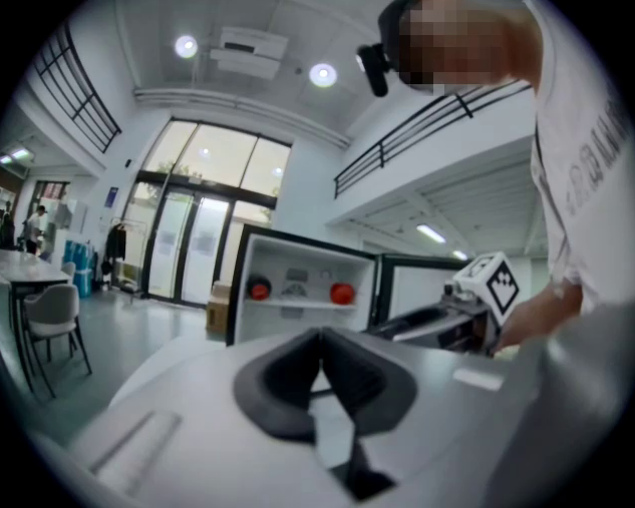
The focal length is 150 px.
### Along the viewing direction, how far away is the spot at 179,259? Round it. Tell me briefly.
Looks like 2.4 m.

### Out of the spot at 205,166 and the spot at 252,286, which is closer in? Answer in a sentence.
The spot at 252,286 is nearer the lens.

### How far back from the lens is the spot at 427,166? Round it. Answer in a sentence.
The spot at 427,166 sits about 1.4 m away.

